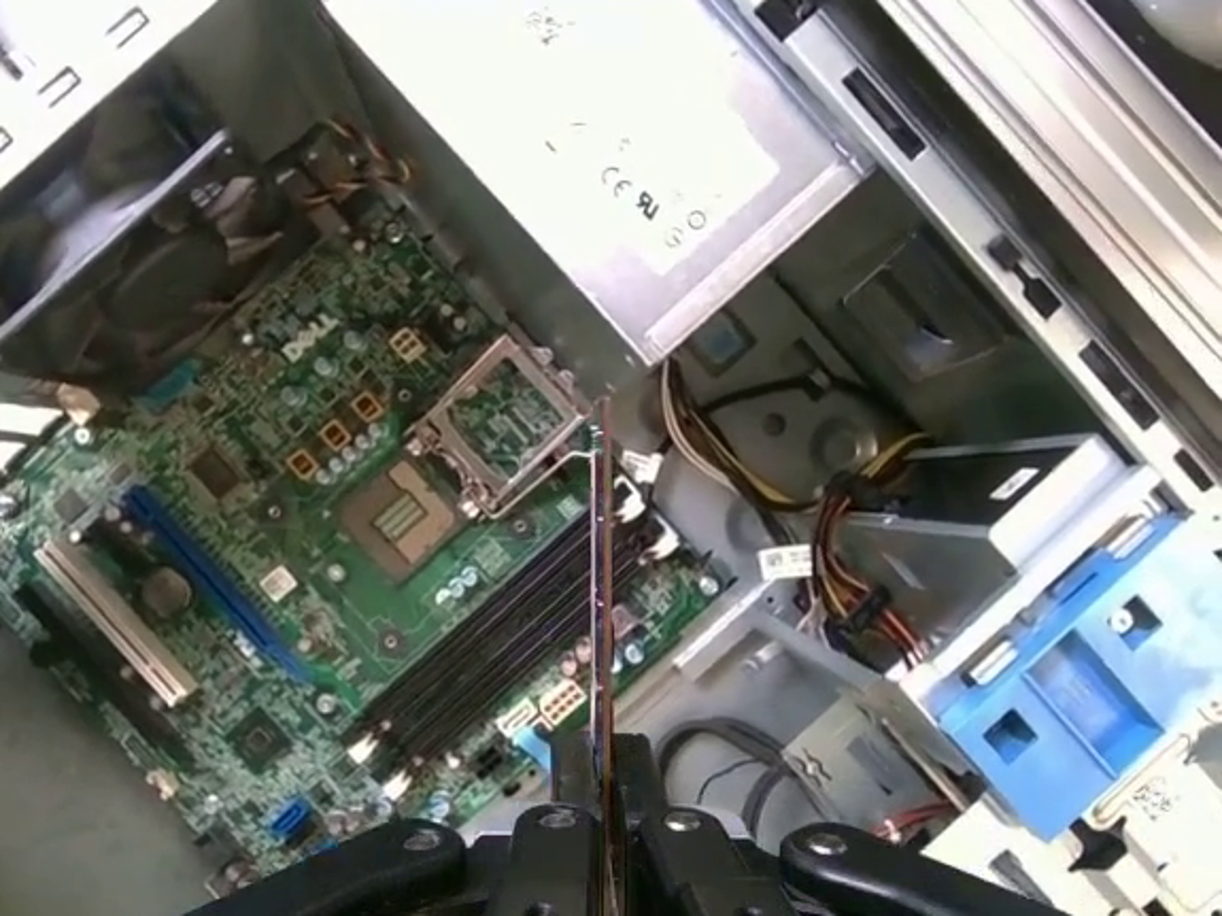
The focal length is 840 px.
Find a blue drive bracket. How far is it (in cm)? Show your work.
Location: (1116, 662)
Opposite edges: (1046, 602), (1161, 733)
Span in pixels = √((1161 - 1046)² + (733 - 602)²) = 174 px
Physical span ≈ 4.3 cm
Distance = focal length · physical span / span in pixels = 840 · 4.3 / 174 = 20.8 cm
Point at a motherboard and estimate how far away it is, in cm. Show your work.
Location: (298, 566)
Opposite edges: (123, 749), (565, 383)
Span in pixels = √((565 - 123)² + (749 - 383)²) = 574 px
Physical span ≈ 24.8 cm
Distance = focal length · physical span / span in pixels = 840 · 24.8 / 574 = 36.3 cm
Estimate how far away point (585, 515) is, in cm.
35.6
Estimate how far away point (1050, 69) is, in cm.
37.1
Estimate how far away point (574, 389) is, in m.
0.34
